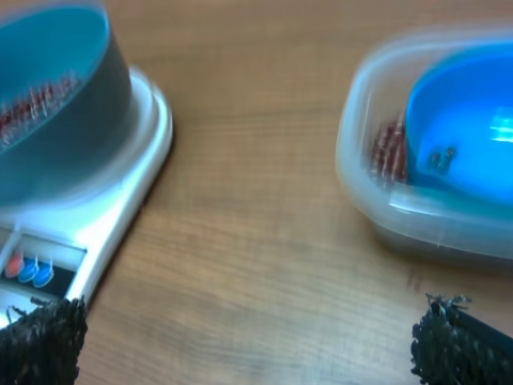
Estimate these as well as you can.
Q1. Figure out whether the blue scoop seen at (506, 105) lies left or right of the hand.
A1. right

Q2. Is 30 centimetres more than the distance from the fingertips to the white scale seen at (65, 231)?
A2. yes

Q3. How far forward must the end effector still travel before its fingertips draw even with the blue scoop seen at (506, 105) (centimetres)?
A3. 11.1 centimetres

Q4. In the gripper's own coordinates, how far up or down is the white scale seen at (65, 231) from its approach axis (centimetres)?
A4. down 5.5 centimetres

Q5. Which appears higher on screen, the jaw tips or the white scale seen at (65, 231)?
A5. the white scale seen at (65, 231)

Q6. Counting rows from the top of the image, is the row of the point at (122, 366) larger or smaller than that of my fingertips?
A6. larger

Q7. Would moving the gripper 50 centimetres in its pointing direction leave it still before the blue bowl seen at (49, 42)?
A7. no

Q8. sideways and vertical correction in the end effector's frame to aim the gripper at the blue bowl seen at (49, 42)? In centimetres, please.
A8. left 16.9 centimetres, then up 6.5 centimetres

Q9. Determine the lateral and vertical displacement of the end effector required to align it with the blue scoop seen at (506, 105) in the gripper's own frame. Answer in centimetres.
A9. right 13.0 centimetres, then up 3.7 centimetres

